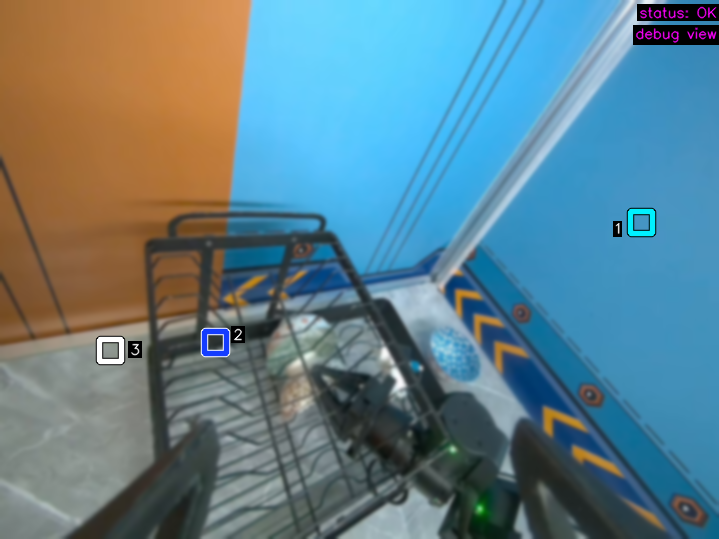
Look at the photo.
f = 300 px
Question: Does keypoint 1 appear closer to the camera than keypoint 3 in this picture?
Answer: Nope.

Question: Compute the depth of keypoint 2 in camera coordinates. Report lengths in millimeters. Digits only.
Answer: 468

